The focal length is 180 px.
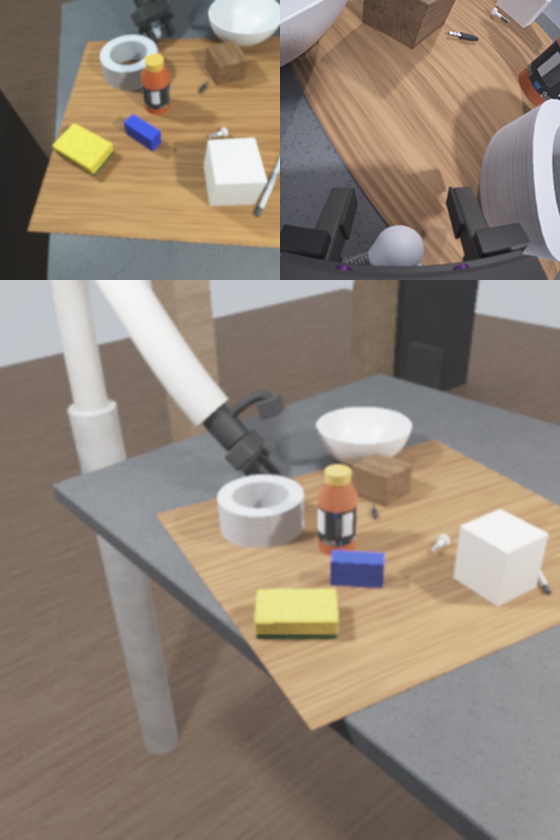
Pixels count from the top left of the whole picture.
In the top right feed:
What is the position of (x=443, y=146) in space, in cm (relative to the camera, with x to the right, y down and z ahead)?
(1.5, 0.4, 11.9)

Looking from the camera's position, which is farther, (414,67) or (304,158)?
(414,67)

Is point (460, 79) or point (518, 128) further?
point (460, 79)

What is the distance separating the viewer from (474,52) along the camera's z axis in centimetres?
16.3

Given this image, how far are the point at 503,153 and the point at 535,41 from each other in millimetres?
261

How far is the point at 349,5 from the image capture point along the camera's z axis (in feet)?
0.466

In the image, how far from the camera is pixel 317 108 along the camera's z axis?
102 mm

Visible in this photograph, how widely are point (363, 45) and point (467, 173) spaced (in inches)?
4.97

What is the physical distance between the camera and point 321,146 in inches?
3.84

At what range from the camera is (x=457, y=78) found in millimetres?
142

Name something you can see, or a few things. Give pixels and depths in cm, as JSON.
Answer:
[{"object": "plug", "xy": [464, 36], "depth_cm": 15.9}, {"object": "block", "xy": [407, 5], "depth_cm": 10.4}, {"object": "bolt", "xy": [494, 12], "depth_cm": 20.2}, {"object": "bulb", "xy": [394, 248], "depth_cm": 6.9}]

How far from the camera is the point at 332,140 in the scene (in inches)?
3.91

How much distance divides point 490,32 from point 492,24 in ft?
0.086

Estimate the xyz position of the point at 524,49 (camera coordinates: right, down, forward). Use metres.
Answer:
(0.149, -0.127, 0.205)

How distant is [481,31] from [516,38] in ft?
0.244

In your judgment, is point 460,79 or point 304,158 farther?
point 460,79

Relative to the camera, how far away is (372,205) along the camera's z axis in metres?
0.096

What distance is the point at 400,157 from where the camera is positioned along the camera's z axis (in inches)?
4.26
